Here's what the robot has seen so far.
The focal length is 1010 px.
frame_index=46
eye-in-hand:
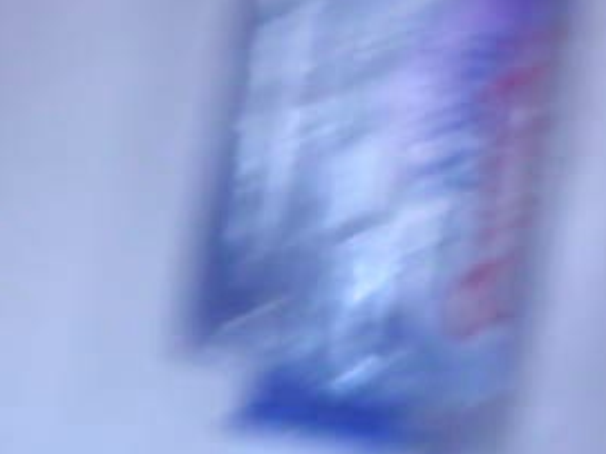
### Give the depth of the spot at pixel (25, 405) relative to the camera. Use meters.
~0.221 m.

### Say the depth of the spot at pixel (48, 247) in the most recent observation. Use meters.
~0.228 m.

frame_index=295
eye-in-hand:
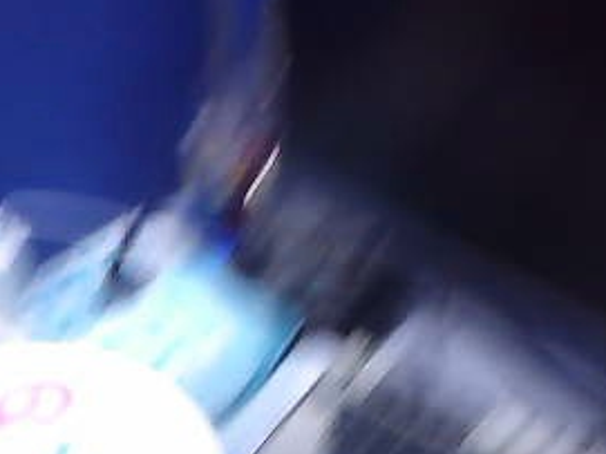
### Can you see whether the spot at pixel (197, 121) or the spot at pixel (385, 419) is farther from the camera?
The spot at pixel (197, 121).

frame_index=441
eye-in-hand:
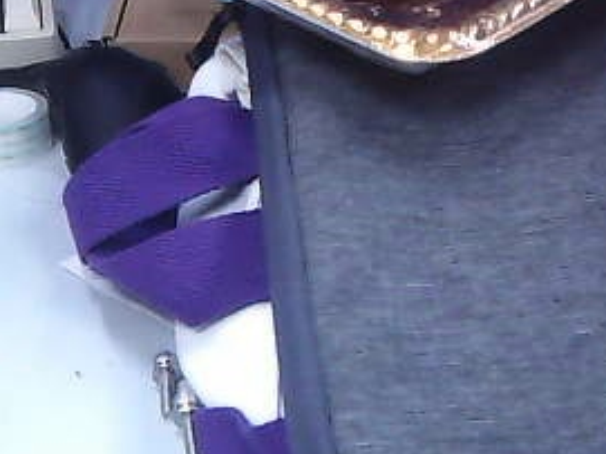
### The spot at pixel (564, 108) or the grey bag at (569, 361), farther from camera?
The spot at pixel (564, 108).

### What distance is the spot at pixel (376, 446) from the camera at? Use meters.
~0.225 m.

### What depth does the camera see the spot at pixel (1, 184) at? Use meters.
~0.447 m.

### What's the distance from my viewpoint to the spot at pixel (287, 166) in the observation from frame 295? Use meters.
~0.693 m.

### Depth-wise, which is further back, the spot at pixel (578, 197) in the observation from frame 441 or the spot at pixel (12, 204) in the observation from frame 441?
The spot at pixel (12, 204) in the observation from frame 441.

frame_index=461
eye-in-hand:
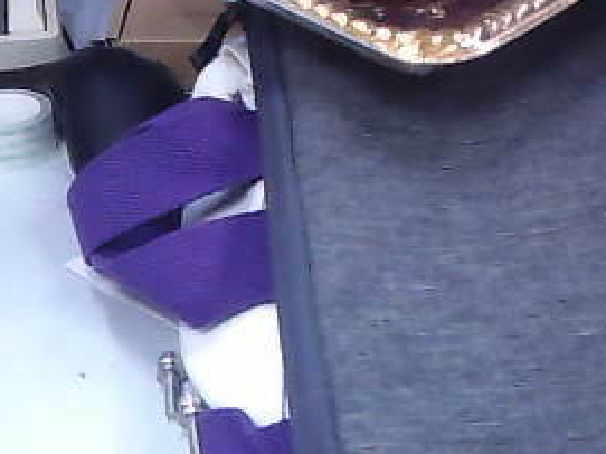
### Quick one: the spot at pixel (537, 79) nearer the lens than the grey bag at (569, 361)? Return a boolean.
False

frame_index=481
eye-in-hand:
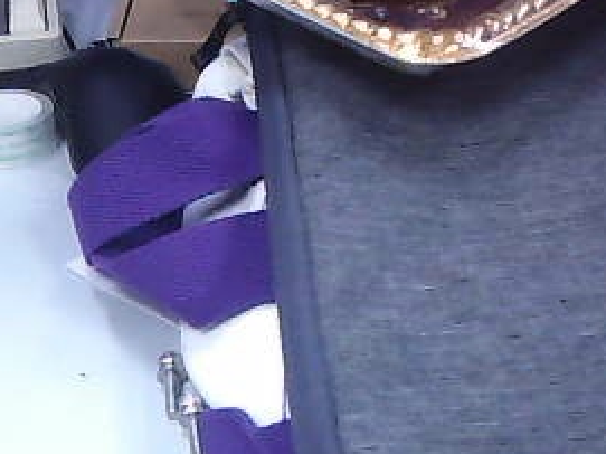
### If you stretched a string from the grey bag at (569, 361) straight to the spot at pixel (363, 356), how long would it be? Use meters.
~0.050 m.

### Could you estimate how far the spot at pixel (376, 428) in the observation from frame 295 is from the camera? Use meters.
~0.726 m.

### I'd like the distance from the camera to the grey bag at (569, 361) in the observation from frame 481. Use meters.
~0.254 m.

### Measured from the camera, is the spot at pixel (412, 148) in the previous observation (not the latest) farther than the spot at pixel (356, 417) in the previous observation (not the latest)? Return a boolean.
True

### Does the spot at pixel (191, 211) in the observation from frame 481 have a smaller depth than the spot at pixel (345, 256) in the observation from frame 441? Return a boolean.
False

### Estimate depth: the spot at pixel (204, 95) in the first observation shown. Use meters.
~0.227 m.

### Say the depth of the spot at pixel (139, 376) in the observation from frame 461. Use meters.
~0.338 m.

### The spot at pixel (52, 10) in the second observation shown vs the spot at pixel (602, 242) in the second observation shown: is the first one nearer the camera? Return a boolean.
False

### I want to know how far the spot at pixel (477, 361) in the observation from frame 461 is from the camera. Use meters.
~0.255 m.

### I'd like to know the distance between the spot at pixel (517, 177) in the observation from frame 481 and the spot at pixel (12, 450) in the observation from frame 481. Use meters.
~0.177 m.

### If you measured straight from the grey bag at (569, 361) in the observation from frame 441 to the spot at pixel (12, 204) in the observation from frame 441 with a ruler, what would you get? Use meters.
~0.264 m.

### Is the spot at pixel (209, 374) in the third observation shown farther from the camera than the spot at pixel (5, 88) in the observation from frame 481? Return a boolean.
False

